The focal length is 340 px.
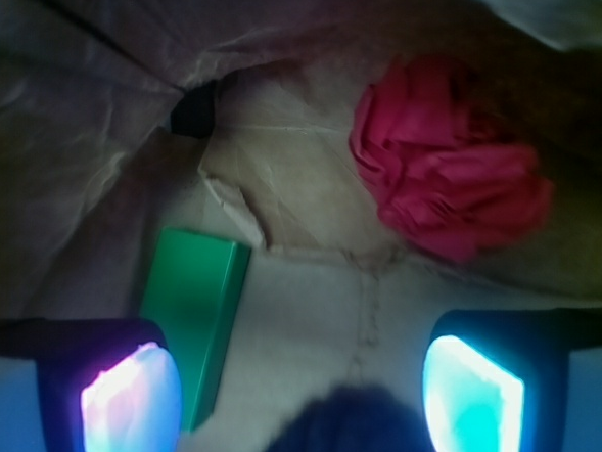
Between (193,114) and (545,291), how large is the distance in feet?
0.452

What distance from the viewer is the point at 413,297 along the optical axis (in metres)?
0.116

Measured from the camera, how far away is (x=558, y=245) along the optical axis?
11.0cm

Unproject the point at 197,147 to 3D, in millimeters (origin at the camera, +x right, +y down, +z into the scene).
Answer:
(-41, -31, 131)

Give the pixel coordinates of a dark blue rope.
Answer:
(354, 427)

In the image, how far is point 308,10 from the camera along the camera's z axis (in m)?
0.084

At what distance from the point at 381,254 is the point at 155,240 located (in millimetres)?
84

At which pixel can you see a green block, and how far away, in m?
(196, 312), 0.110 m

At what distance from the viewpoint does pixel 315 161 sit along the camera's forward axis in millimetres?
127

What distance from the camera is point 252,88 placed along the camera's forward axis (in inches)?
4.85

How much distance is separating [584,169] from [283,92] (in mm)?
114

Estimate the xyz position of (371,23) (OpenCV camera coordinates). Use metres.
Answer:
(0.023, -0.065, 0.105)

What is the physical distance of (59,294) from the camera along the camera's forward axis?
10.3cm

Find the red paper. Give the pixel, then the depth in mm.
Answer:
[446, 169], 89 mm

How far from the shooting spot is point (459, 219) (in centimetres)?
9.3

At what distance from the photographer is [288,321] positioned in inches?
4.68

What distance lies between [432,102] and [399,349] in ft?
0.258

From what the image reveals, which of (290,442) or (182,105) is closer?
(290,442)
